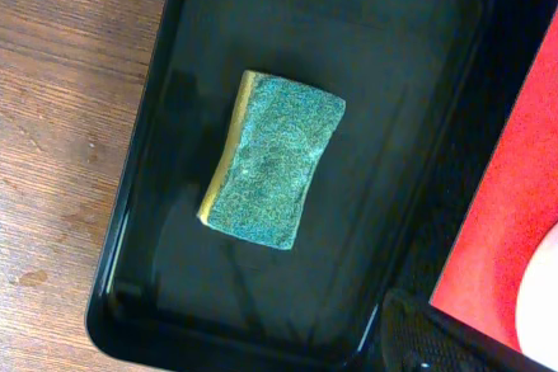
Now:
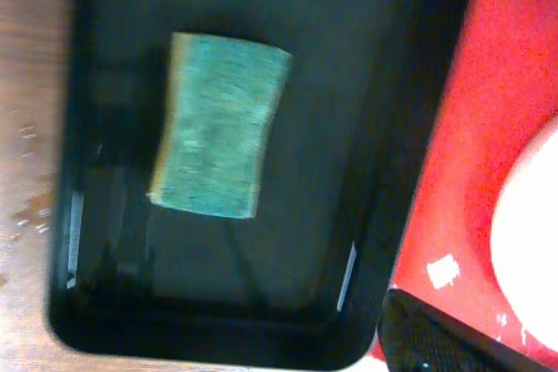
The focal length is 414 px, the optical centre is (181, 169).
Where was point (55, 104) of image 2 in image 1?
[122, 119]
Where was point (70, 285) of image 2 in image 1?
[108, 289]
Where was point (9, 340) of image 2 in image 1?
[37, 336]
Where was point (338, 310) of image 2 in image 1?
[359, 350]
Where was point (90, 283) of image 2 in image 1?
[125, 292]
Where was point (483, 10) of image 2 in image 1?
[531, 88]
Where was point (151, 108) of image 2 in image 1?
[211, 135]
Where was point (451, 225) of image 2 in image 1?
[478, 286]
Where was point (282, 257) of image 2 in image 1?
[311, 293]
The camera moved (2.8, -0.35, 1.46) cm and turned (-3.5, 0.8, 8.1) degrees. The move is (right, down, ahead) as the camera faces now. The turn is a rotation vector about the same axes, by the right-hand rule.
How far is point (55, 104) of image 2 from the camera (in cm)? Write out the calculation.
Same point in image 1: (122, 119)
Lens distortion: small
Without the rotation = (122, 119) rotated by (3.5, -0.8, -8.1) degrees = (107, 102)
Disparity in x = 107 − 55 = 52 px
Pixels from centre = 107 − 181 = -74 px
Depth = (focal length × move right − pixels from centre × move ahead) / disparity = (414 × 2.8 − (-74) × 1.46) / 52 = (1159.2 − (-108.04)) / 52 = 1267.24 / 52 = 24.4 cm
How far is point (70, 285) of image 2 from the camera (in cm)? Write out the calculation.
Same point in image 1: (108, 289)
Lens distortion: small
Without the rotation = (108, 289) rotated by (3.5, -0.8, -8.1) degrees = (119, 272)
Disparity in x = 119 − 70 = 49 px
Pixels from centre = 119 − 181 = -62 px
Depth = (focal length × move right − pixels from centre × move ahead) / disparity = (414 × 2.8 − (-62) × 1.46) / 49 = (1159.2 − (-90.52)) / 49 = 1249.72 / 49 = 25.5 cm
